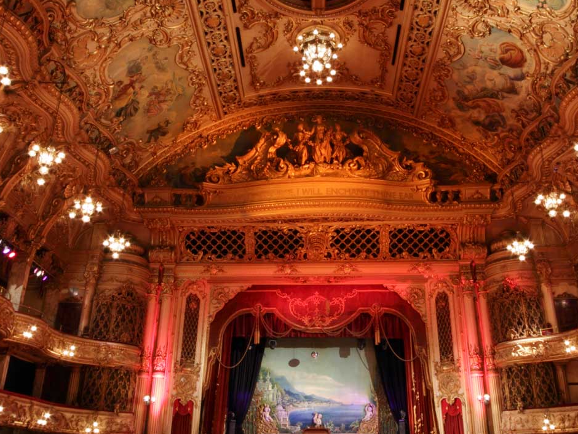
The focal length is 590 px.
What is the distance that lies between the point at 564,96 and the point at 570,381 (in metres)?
9.22

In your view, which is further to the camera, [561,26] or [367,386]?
[367,386]

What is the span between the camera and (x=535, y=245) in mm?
19869

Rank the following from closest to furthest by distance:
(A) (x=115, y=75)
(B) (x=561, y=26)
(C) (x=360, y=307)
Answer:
1. (B) (x=561, y=26)
2. (A) (x=115, y=75)
3. (C) (x=360, y=307)

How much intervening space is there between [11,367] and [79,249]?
6283 mm

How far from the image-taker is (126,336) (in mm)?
20430

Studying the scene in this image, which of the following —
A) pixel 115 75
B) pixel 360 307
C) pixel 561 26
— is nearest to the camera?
pixel 561 26

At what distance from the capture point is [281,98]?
21.3 m

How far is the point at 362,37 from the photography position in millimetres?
17942

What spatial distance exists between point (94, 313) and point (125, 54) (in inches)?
346

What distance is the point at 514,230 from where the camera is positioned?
20571 mm

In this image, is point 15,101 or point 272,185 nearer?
point 15,101

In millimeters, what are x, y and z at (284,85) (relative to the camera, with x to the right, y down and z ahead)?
(-110, -4713, 20733)

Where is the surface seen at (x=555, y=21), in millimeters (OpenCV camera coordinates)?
(6881, -5027, 14399)

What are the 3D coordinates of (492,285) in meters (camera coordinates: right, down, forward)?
(7.14, 2.36, 20.18)

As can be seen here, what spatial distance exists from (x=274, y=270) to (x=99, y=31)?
32.4 ft

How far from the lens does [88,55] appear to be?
15.9 m

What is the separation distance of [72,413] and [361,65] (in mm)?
13834

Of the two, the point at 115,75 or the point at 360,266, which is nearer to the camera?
the point at 115,75

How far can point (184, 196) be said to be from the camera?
22.0 m

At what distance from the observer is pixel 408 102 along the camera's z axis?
2048 cm

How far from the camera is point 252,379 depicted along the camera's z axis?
76.0ft

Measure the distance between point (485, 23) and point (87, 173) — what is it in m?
12.8
